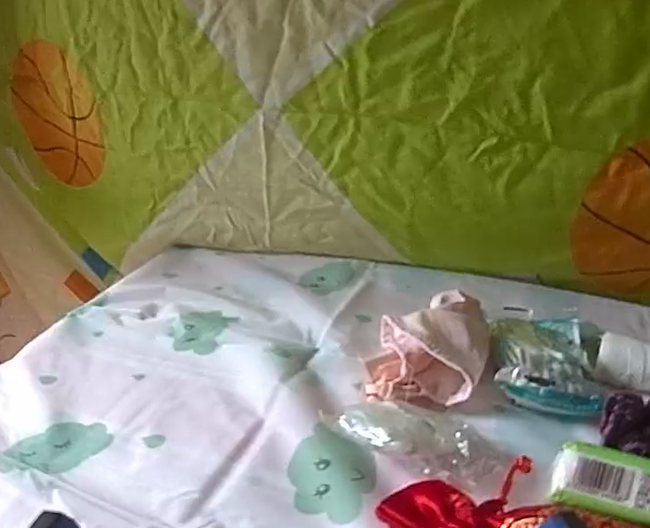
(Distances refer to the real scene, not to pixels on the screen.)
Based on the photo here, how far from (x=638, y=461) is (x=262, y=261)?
378mm

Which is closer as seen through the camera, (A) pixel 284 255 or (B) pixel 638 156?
(B) pixel 638 156

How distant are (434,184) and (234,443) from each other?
24.7 centimetres

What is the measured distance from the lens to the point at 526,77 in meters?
0.35

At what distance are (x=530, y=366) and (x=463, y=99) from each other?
198mm

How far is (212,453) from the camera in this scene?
0.853 feet

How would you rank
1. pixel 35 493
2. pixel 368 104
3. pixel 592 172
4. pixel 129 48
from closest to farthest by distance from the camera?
pixel 35 493
pixel 592 172
pixel 368 104
pixel 129 48

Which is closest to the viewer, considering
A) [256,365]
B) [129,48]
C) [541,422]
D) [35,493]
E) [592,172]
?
[35,493]

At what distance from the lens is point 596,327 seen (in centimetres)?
38.6

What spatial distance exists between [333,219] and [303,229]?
0.03m

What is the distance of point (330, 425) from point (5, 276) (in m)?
0.58

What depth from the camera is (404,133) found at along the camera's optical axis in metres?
0.40

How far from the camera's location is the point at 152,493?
0.757 feet

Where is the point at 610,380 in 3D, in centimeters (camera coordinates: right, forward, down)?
(18.3, 30.6, 6.7)

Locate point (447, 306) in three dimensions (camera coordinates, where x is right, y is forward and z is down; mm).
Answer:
(77, 336, 25)

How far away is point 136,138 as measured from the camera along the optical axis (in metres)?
0.48

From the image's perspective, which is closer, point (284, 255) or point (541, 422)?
point (541, 422)

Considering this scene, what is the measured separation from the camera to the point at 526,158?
376mm

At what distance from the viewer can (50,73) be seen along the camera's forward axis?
0.48 meters

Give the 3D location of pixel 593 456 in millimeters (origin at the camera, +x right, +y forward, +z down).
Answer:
(108, 187, 72)

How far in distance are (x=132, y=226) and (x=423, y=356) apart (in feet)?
1.20

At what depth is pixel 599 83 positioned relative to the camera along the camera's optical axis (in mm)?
333
